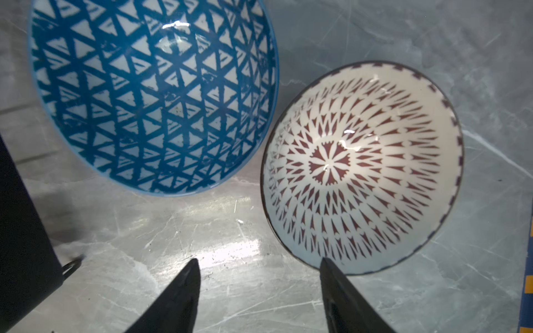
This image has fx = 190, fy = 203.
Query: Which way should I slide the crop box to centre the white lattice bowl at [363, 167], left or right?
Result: Right
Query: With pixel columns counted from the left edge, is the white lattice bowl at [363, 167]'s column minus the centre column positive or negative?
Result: Positive
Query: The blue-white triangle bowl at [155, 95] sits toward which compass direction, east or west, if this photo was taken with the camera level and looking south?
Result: East
